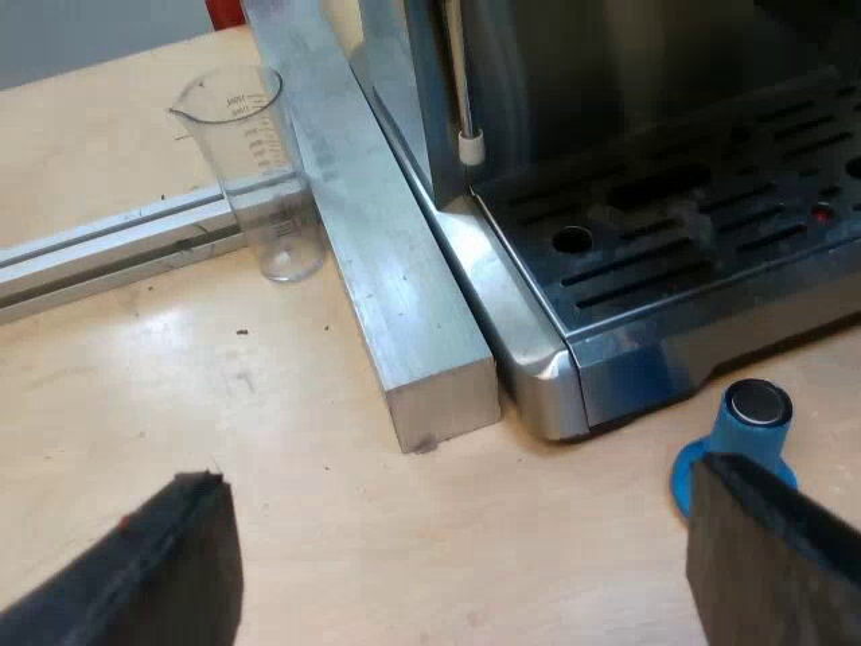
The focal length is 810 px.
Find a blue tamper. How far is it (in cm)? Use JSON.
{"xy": [743, 431], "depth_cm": 30.0}
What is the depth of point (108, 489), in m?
0.398
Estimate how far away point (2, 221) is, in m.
0.545
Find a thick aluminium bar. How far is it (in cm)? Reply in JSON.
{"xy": [384, 290], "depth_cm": 38.9}
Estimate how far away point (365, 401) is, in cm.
41.2
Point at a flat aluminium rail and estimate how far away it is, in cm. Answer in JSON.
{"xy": [108, 249], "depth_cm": 47.2}
